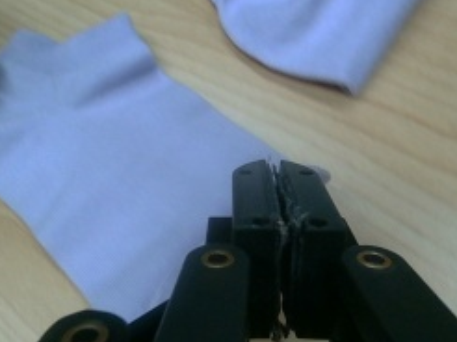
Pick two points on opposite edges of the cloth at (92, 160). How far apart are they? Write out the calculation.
True span ≈ 8.0 cm
Endpoints: (32, 228), (168, 78)
Span in the image = sqrt((168 - 32)^2 + (228 - 78)^2) = 202 px
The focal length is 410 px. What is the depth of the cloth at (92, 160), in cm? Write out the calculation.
Depth = focal length * true span / span in the image = 410 * 8.0 / 202 = 16.2 cm
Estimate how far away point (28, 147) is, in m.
0.162
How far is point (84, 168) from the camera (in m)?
0.156
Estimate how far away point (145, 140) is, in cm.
15.9
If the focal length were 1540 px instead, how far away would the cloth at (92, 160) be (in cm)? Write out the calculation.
Depth = focal length * true span / span in the image = 1540 * 8.0 / 202 = 61.0 cm
